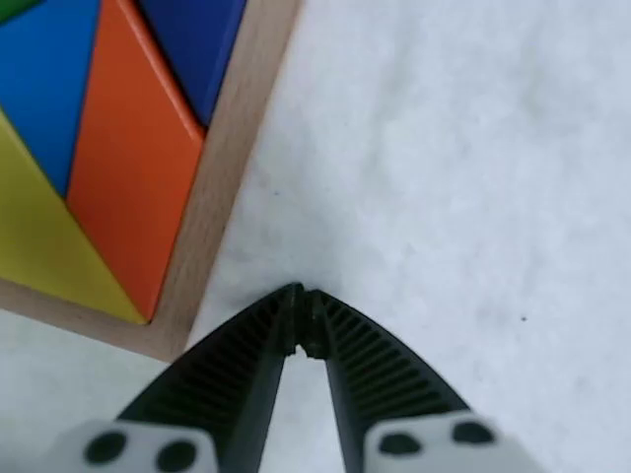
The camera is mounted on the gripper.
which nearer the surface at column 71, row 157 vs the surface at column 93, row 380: The surface at column 71, row 157.
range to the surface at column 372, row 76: 9.5 cm.
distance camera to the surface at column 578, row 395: 12.0 cm.
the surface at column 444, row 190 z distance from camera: 10.3 cm.
